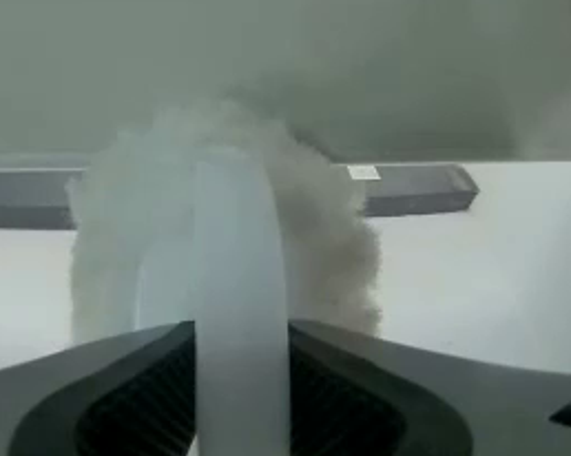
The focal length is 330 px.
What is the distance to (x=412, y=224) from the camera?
1.635 feet

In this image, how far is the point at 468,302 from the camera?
437mm

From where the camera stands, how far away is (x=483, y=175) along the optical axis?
1.952ft

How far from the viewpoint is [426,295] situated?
1.418ft

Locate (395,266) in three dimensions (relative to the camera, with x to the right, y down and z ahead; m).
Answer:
(0.144, 0.053, 0.448)

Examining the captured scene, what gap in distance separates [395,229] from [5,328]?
51.1 centimetres

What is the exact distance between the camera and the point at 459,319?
0.420 metres

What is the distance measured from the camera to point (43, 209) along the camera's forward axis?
34.5 centimetres

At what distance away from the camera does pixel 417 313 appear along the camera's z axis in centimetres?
41.5

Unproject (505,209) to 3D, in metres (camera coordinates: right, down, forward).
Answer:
(0.390, -0.021, 0.559)

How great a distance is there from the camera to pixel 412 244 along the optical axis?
47.6 centimetres

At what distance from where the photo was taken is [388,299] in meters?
0.417

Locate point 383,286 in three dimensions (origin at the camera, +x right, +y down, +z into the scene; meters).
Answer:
(0.124, 0.075, 0.428)
